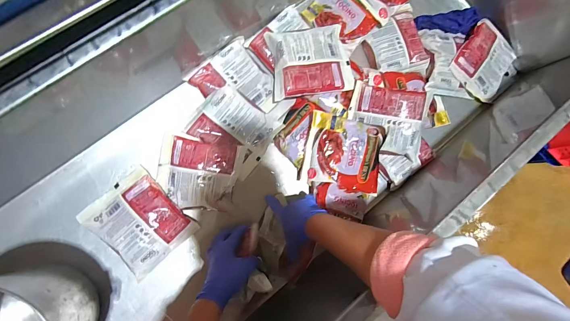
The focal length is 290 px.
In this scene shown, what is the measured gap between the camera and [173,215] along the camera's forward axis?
558 millimetres

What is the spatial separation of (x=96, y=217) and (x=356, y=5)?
2.244 ft

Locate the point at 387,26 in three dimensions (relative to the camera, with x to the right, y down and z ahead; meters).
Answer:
(0.232, -0.304, 0.658)

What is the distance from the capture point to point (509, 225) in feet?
4.055

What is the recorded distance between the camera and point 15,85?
0.341m

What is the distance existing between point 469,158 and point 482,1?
0.414m

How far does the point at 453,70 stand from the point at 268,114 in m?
0.435

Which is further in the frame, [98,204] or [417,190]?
[417,190]

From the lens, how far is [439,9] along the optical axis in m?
0.719

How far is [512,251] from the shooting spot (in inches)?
47.89

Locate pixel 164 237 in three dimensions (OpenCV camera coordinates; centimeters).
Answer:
(-23.0, 14.7, 55.1)

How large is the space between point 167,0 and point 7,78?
207 millimetres

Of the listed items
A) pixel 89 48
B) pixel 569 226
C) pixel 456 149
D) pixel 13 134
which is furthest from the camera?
pixel 569 226

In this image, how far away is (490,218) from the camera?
4.129 ft

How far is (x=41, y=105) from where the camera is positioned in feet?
1.736

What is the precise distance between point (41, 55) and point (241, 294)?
0.447 meters

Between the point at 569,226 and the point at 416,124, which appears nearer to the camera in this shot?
the point at 416,124

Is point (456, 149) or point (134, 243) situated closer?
point (134, 243)

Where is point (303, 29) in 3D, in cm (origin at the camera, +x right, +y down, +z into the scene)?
(3.9, -28.0, 61.9)

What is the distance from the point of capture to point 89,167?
555mm

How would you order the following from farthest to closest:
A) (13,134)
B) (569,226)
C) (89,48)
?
(569,226) > (13,134) > (89,48)

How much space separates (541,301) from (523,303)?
0.62 inches

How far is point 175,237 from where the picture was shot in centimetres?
55.7
